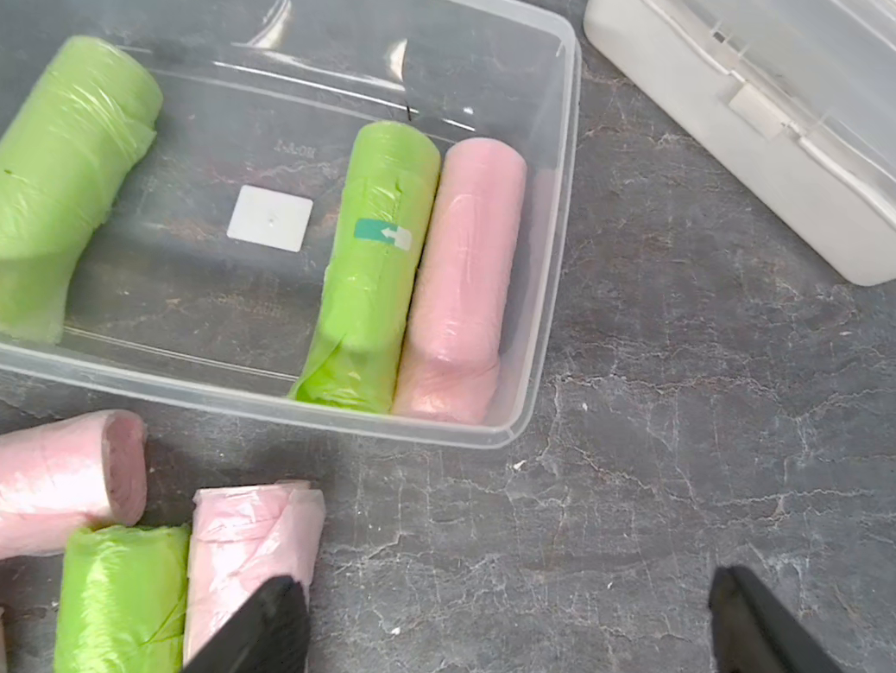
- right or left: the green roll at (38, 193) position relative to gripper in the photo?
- left
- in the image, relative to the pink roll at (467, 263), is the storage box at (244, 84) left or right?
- left
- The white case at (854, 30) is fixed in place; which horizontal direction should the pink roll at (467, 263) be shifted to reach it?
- right
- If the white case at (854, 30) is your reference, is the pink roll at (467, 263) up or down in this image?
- down
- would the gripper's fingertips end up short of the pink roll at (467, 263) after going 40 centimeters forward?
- no
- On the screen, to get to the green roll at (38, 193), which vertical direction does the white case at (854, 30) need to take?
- down
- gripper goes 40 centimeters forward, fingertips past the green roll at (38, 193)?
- yes
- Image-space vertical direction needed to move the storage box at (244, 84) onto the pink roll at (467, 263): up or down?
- down
